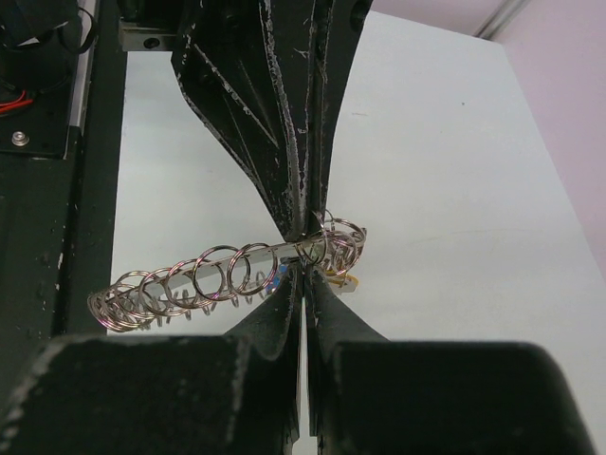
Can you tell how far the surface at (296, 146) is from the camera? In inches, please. 5.2 inches from the camera.
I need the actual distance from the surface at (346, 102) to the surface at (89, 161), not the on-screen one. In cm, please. Around 34.8 centimeters.
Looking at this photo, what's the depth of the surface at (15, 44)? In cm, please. 31.9 centimeters, roughly.
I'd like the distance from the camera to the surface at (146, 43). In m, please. It's 0.145 meters away.
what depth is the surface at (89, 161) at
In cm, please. I'd estimate 39.3 centimeters.
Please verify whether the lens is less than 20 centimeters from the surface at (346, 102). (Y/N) N
